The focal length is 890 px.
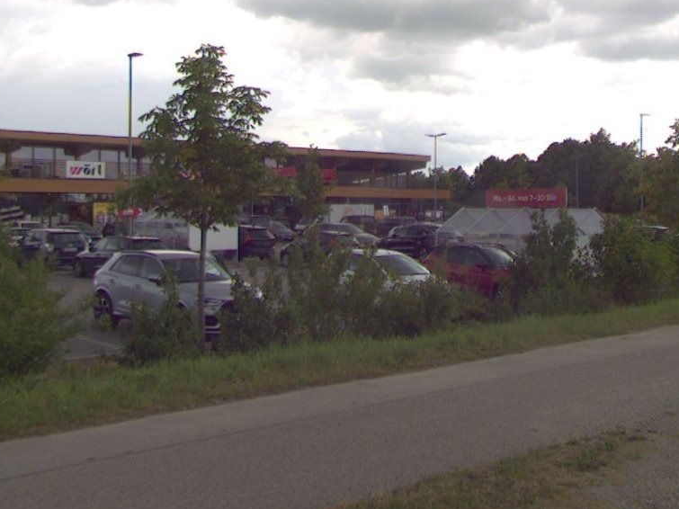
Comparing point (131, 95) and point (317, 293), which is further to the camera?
point (131, 95)

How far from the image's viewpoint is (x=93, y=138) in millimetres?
74077

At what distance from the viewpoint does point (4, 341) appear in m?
10.3

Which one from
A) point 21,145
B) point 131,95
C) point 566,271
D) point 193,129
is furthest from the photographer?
point 21,145

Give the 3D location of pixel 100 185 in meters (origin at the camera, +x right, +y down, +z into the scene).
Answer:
(-18.17, -5.11, 68.30)

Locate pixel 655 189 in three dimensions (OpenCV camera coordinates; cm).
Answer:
(825, -166, 2307)

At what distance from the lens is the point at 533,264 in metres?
17.9

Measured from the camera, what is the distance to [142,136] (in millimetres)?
13191

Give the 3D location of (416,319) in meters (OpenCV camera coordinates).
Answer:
(1.18, 0.94, 13.61)

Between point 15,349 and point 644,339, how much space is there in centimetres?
732

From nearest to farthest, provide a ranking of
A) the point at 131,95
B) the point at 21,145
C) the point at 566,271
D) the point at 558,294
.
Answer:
the point at 558,294, the point at 566,271, the point at 131,95, the point at 21,145

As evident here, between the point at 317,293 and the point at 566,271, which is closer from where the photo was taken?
the point at 317,293

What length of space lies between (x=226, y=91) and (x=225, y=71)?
1.07 feet

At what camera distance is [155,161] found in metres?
13.0

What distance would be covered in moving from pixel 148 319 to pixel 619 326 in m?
6.10

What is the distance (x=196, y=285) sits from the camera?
16881mm

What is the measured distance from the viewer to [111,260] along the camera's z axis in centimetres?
1875

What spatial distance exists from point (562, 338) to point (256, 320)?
14.1 ft

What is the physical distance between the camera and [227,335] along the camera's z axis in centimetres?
1289

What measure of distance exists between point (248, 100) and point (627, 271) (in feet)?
29.0

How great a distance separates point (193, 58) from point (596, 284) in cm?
1025

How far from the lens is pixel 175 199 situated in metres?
13.4

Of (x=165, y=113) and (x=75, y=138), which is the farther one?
(x=75, y=138)
